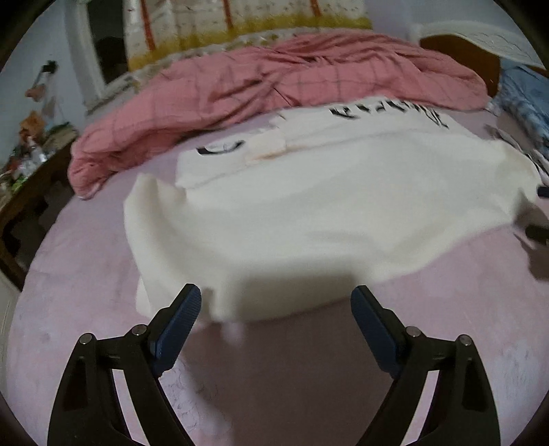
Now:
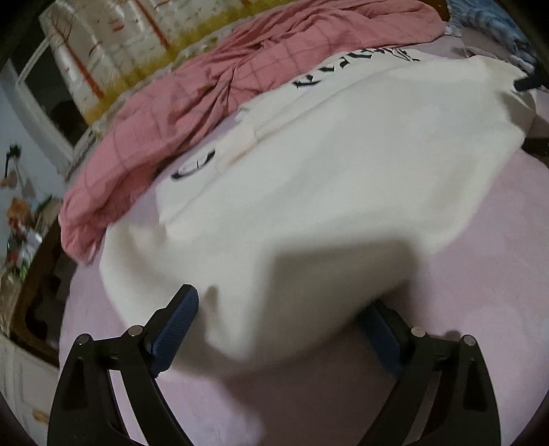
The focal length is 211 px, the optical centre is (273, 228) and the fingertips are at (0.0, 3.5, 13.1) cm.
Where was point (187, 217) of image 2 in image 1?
[208, 190]
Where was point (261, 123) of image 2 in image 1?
[294, 136]
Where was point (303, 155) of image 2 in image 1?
[322, 177]
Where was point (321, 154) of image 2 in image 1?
[335, 181]
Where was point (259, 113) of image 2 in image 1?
[294, 125]
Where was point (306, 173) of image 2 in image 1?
[320, 190]
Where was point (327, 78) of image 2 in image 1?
[360, 116]
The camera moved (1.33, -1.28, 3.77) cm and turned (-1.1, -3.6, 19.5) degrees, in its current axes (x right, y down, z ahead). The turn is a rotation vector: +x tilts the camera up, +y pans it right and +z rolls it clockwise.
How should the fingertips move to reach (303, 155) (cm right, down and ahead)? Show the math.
Same point in image 1: (322, 177)
Lens distortion: too large to triangulate
Depth by eye ≈ 14.6 cm
Right of the camera ≈ 2.2 cm
Down from the camera ≈ -5.3 cm
Offset = (right, down, depth) - fingertips = (2.2, -5.3, 14.6) - (0.0, 3.5, 13.1) = (2.2, -8.8, 1.5) cm
Between the fingers? no
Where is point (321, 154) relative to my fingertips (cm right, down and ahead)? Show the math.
Same point in image 1: (335, 181)
Lens distortion: small
Without the rotation = (335, 181) rotated by (1.1, 3.6, -19.5) degrees = (329, 155)
Shift in x = 329 - 321 = 8 px, too small to triangulate
Depth by eye ≈ 13.9 cm
Right of the camera ≈ 3.4 cm
Down from the camera ≈ -5.2 cm
Offset = (right, down, depth) - fingertips = (3.4, -5.2, 13.9) - (0.0, 3.5, 13.1) = (3.4, -8.7, 0.8) cm
Between the fingers? no
